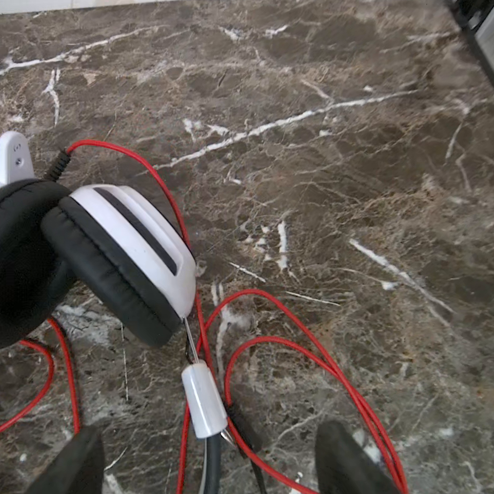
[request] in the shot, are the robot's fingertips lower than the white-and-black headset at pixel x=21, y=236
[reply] Yep.
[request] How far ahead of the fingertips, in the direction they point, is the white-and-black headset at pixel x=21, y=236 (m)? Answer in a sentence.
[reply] To be level with the white-and-black headset at pixel x=21, y=236, the gripper must still advance 0.108 m.
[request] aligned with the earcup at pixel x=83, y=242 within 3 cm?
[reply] Nope
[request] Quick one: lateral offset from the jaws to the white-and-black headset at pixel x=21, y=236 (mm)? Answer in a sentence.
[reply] The side offset from the fingertips to the white-and-black headset at pixel x=21, y=236 works out to 100 mm left.
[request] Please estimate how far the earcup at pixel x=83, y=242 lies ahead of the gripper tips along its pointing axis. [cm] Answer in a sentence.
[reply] The fingertips would come level with the earcup at pixel x=83, y=242 after a forward move of 8.8 cm.
